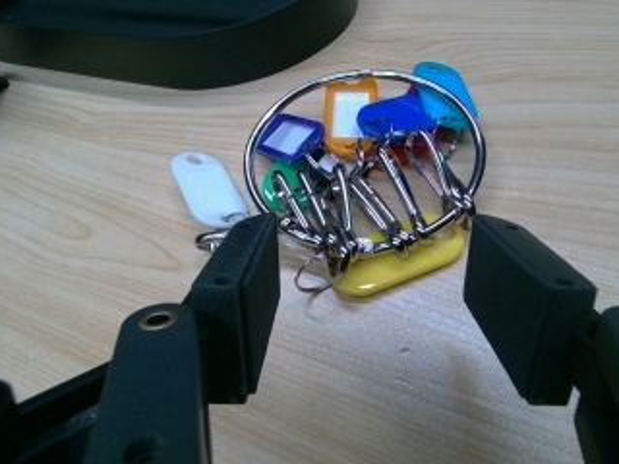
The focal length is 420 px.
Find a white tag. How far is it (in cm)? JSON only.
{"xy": [215, 205], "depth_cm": 15.8}
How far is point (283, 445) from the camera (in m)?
0.114
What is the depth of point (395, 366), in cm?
12.2
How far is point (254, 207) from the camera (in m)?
0.167
